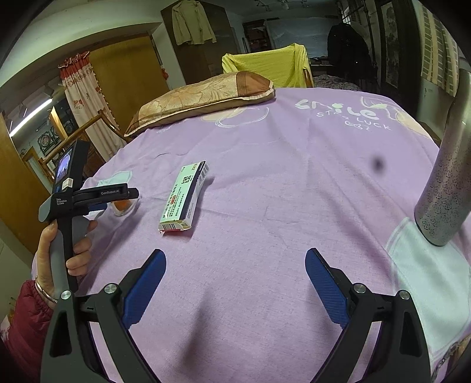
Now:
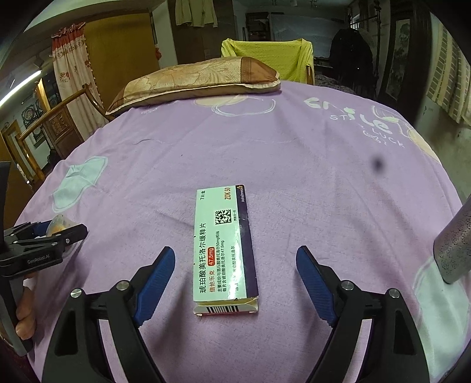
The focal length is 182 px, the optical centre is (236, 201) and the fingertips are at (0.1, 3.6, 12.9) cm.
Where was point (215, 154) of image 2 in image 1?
[217, 158]
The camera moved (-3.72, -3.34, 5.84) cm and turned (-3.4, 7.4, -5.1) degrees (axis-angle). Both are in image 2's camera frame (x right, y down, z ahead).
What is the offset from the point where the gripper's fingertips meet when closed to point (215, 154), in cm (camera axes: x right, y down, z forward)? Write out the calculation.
Same point in image 1: (217, 158)
Lens distortion: small
Without the rotation = (217, 158) rotated by (3.4, -7.4, 5.1) degrees = (197, 143)
Parallax in x = 197 - 215 = -18 px
Pixels from centre = 197 - 236 = -39 px
Depth = (focal length * move right - pixels from centre * move ahead) / parallax = (182 * (-3.72) - (-39) * 5.84) / (-18) = (-677.04 - (-227.76)) / (-18) = -449.28 / (-18) = 25.0 cm
Right of the camera ≈ -3.0 cm
Down from the camera ≈ -6.6 cm
From the fingertips = (right, down, depth) - fingertips = (-3.0, -6.6, 25.0) - (0.1, 3.6, 12.9) = (-3.1, -10.2, 12.1) cm
Between the fingers? no
